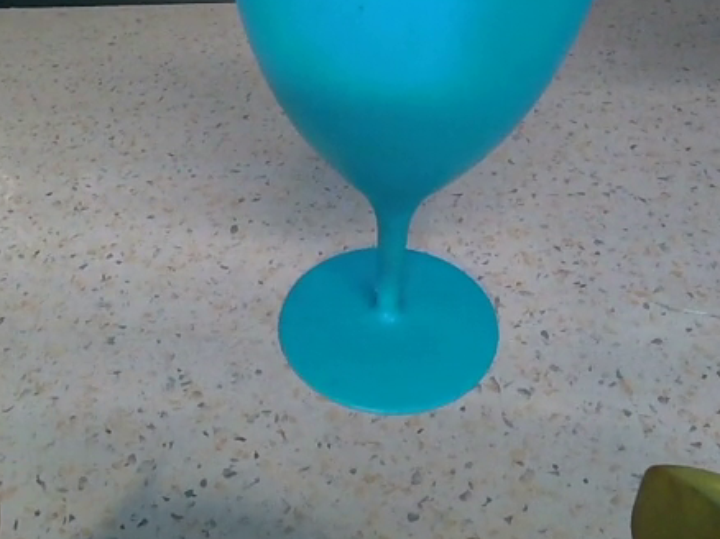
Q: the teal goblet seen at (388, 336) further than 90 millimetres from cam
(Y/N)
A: Y
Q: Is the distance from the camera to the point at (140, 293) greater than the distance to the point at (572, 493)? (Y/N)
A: Y
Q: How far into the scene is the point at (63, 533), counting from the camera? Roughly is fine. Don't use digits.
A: One hundred sixty-nine millimetres
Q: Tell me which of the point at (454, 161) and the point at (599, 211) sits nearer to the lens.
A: The point at (454, 161)
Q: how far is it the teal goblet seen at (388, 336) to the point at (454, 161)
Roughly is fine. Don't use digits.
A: Eighty-two millimetres
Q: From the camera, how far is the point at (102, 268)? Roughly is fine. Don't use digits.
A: Two hundred forty-six millimetres
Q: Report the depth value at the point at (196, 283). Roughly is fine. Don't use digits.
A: Two hundred forty millimetres
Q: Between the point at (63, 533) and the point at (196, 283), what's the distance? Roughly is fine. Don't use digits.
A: One hundred millimetres
